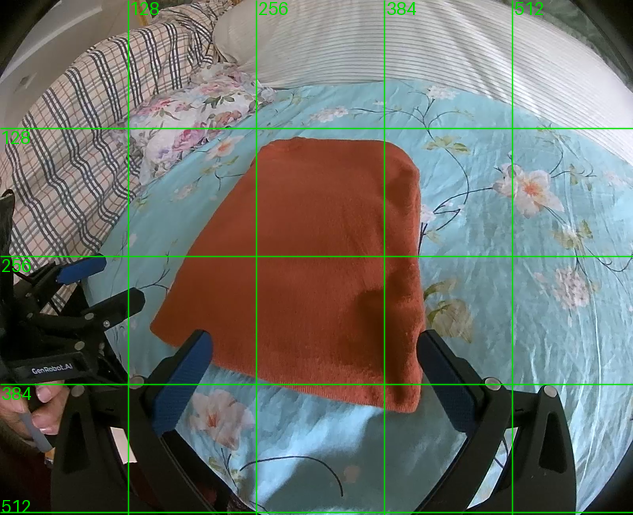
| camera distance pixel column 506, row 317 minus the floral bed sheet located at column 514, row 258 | -1.2 inches |
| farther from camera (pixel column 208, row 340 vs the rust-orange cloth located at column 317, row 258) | The rust-orange cloth located at column 317, row 258 |
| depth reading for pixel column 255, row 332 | 6.4 inches |
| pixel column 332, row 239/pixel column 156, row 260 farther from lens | Pixel column 156, row 260 |
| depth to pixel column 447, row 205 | 9.6 inches |
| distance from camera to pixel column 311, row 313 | 6.5 inches |
